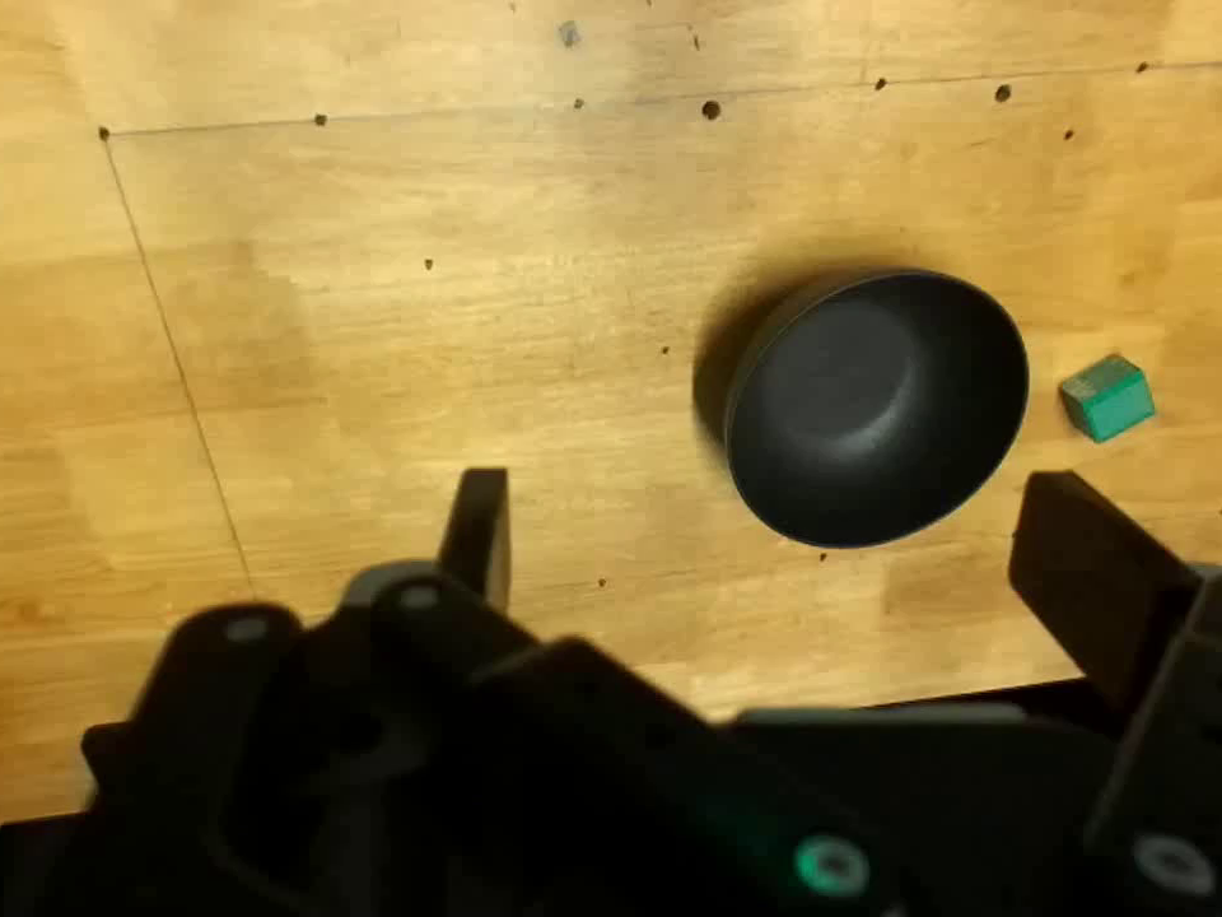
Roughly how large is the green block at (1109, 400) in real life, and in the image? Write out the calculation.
Actual size ≈ 4.3 cm
Edge pixels: (1090, 367), (1125, 429)
Apparent size = √((1125 − 1090)² + (429 − 367)²) = 71 px
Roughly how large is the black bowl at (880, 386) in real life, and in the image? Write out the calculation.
Actual size ≈ 16.8 cm
Edge pixels: (725, 430), (1028, 388)
Apparent size = √((1028 − 725)² + (430 − 388)²) = 306 px
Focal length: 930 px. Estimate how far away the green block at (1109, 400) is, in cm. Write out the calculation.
Distance = focal length × actual size ÷ apparent size = 930 × 4.3 ÷ 71 = 56.3 cm
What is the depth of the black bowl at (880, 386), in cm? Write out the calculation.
Distance = focal length × actual size ÷ apparent size = 930 × 16.8 ÷ 306 = 51.1 cm
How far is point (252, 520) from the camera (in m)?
0.55
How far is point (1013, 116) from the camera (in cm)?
49.4
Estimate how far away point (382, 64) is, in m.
0.45
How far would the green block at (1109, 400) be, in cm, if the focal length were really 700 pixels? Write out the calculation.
Distance = focal length × actual size ÷ apparent size = 700 × 4.3 ÷ 71 = 42.4 cm
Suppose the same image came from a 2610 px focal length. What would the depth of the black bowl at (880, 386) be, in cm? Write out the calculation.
Distance = focal length × actual size ÷ apparent size = 2610 × 16.8 ÷ 306 = 143.3 cm
